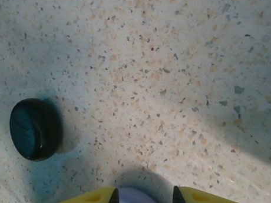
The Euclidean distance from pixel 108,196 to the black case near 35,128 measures 10.9 centimetres.
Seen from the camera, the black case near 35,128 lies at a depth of 16.6 centimetres.
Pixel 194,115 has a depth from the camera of 11.6 centimetres.
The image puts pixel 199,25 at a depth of 11.0 centimetres.
